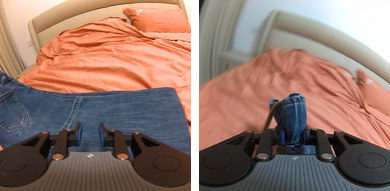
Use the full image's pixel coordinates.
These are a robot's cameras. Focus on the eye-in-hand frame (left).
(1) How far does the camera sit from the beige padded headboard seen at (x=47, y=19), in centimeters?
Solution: 98.9 centimeters.
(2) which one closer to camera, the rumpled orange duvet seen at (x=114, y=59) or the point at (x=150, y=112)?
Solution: The point at (x=150, y=112).
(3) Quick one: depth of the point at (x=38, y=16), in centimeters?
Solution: 96.5 centimeters.
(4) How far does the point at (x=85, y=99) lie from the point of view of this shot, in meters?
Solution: 0.318 meters.
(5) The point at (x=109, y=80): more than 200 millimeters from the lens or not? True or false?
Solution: True.
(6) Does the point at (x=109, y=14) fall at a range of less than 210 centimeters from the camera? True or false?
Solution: True.
